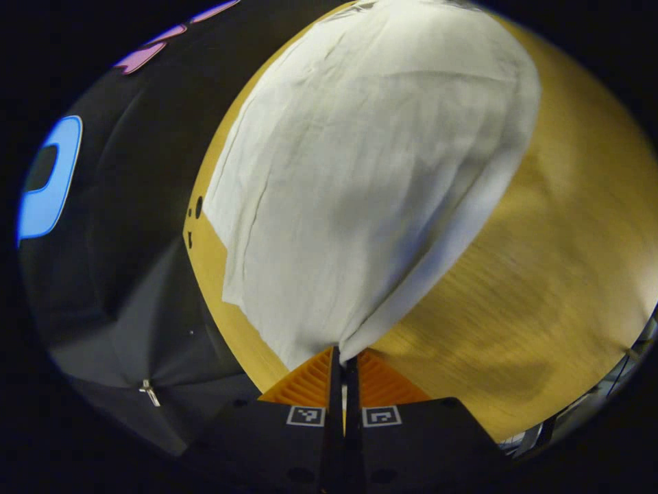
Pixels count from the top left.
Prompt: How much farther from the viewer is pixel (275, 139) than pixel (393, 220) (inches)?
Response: approximately 3.7 in

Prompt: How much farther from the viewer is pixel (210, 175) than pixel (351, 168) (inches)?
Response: approximately 10.1 in

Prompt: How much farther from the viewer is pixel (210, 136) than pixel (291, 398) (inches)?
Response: approximately 14.5 in

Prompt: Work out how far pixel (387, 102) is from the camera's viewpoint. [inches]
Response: approximately 4.7 in

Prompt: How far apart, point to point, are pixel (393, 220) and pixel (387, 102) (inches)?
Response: approximately 3.9 in

